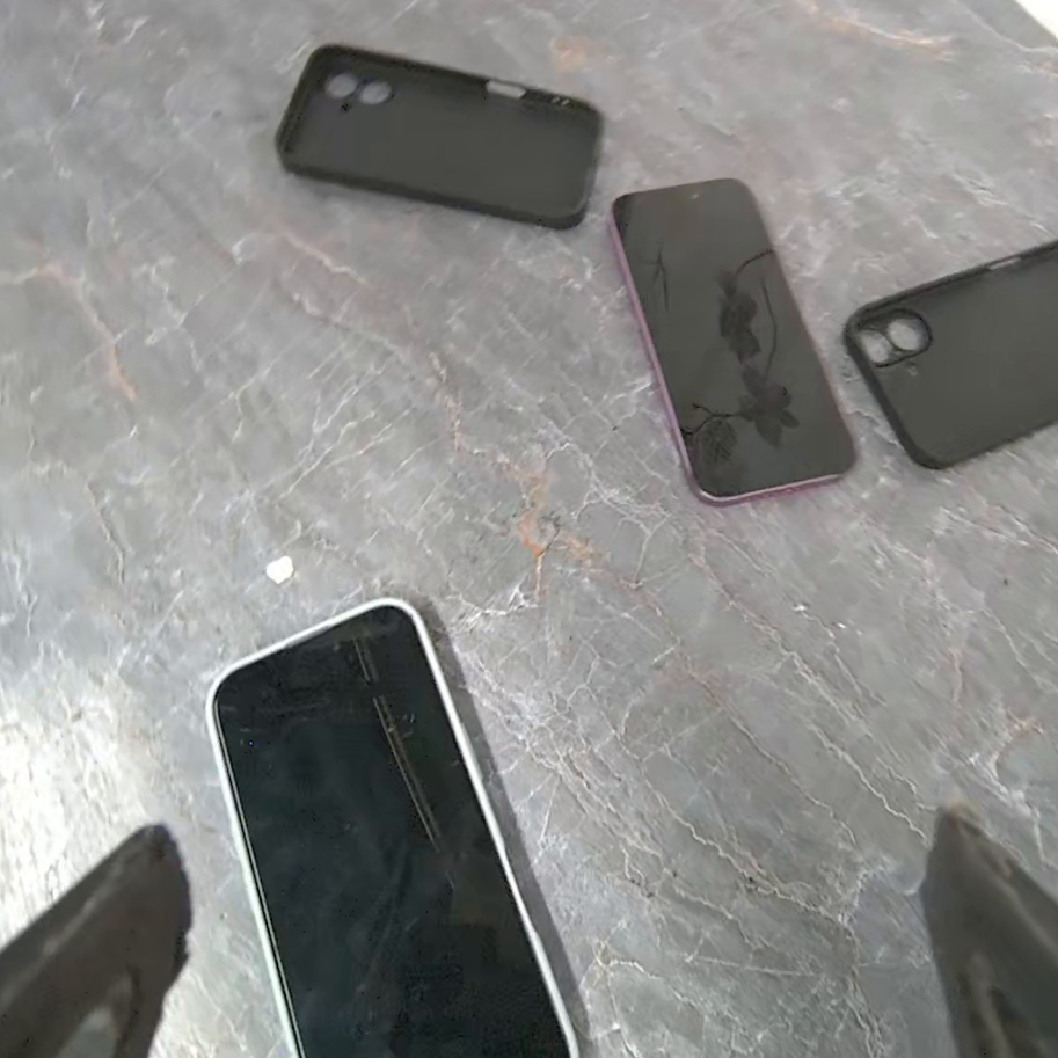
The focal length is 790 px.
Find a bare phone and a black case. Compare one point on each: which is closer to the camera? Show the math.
Bare phone: pixel (745, 384), depth ≈ 32.9 cm
Black case: pixel (475, 143), depth ≈ 38.3 cm
Compare the depths: 32.9 < 38.3
Closer to the camera: bare phone
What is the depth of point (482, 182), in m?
0.372
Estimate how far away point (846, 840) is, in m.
0.263
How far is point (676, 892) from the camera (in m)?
0.253
